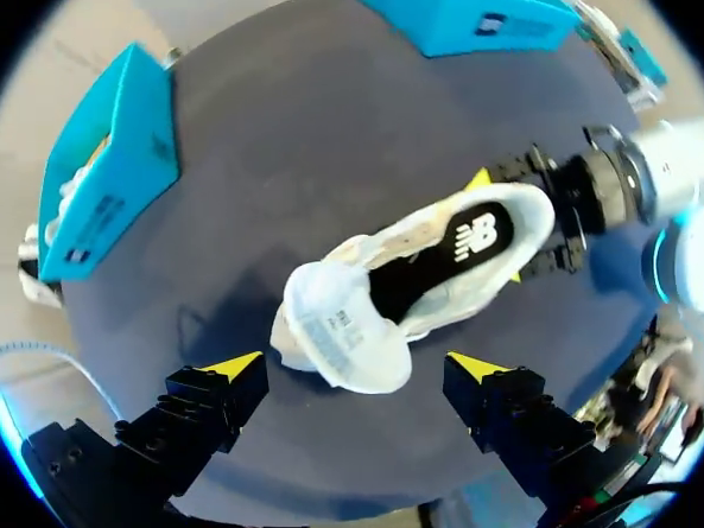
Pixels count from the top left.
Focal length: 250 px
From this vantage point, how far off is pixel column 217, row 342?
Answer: 28.7 centimetres
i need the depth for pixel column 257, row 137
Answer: 28.5 centimetres
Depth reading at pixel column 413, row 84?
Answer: 27.2 centimetres
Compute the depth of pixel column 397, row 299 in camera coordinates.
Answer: 23.4 centimetres
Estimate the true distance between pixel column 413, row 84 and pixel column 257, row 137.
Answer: 22.3 centimetres
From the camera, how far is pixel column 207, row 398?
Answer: 6.2 centimetres
